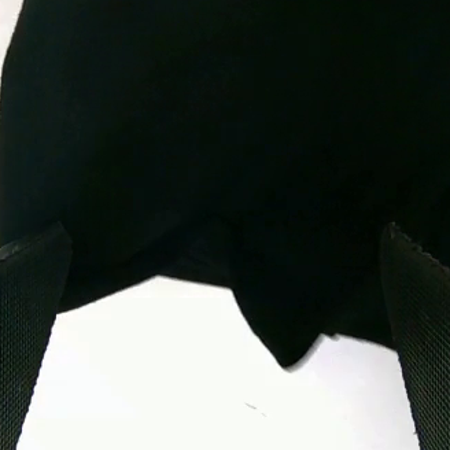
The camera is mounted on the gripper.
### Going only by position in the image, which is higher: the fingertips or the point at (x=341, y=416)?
The fingertips.

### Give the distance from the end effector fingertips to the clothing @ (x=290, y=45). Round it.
~6 cm.

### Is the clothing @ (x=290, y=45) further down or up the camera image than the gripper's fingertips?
Up.

